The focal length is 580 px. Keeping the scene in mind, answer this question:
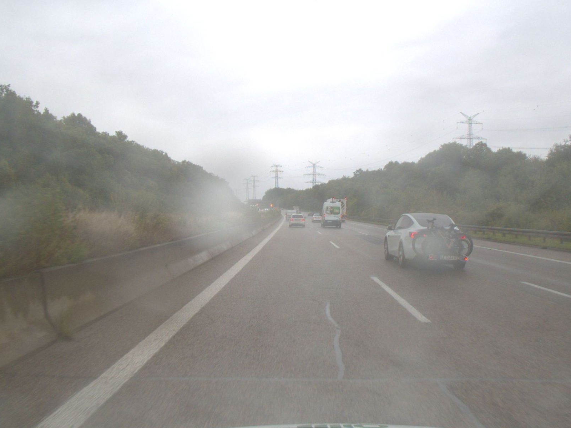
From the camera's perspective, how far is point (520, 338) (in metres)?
7.36

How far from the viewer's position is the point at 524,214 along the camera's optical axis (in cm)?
4488

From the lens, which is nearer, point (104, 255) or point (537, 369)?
point (537, 369)

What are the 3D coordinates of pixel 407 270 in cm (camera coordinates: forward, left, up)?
(1515, -322, -144)

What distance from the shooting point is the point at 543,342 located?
7.13m

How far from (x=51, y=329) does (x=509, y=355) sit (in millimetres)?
5252

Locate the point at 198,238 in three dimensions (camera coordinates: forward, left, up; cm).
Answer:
(1697, 252, -68)

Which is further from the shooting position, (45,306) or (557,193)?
(557,193)

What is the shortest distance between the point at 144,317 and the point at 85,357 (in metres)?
2.10

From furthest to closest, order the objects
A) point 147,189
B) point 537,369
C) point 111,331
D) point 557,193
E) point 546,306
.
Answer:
1. point 557,193
2. point 147,189
3. point 546,306
4. point 111,331
5. point 537,369

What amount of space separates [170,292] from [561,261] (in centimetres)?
1504

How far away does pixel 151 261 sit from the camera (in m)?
11.4

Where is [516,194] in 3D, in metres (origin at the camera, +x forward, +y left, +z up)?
(55.22, -22.55, 1.82)

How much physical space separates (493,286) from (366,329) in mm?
7285

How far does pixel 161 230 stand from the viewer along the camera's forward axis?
47.8 feet

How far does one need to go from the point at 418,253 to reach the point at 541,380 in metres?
10.0

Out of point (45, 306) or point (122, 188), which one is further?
point (122, 188)

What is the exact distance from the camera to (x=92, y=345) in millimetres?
6796

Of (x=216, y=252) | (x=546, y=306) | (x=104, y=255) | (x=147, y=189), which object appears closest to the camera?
(x=104, y=255)

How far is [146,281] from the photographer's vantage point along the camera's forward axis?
1076 centimetres

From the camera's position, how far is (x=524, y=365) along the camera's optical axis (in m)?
5.94

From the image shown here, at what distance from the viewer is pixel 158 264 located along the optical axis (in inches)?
476

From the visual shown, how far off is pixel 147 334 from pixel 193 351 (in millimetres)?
1176
